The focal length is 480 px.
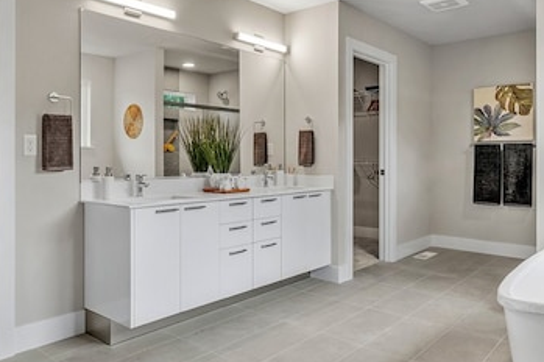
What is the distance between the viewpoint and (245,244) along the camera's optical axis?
3523mm

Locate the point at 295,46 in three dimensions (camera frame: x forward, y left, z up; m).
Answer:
(4.73, -0.24, 1.26)

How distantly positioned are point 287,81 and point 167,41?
54.3 inches

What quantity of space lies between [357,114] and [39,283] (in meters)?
4.81

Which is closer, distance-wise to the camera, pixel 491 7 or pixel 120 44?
pixel 120 44

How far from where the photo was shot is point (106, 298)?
2925 millimetres

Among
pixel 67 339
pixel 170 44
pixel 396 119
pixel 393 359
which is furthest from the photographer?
pixel 396 119

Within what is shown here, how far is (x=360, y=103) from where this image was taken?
264 inches

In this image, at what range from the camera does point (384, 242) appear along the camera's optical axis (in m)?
5.28

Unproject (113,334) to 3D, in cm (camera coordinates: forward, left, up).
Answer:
(291, 96, -94)

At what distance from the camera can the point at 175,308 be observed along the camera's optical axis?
300 centimetres

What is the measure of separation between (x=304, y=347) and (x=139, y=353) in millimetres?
966

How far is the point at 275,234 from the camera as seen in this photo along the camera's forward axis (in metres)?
3.79

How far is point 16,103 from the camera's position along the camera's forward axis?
2888mm

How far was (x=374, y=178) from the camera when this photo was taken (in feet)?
21.9

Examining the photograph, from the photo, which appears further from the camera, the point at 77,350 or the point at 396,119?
the point at 396,119

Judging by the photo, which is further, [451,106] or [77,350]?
[451,106]

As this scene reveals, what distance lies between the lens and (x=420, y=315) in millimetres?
3321

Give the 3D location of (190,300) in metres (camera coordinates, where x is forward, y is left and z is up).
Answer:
(3.11, 0.52, -0.79)

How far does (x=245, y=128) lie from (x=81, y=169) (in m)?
1.61

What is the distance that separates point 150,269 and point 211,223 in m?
0.56

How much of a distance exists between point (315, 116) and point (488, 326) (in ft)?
7.88

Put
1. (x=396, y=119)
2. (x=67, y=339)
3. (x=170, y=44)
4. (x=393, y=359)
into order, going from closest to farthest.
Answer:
(x=393, y=359) < (x=67, y=339) < (x=170, y=44) < (x=396, y=119)
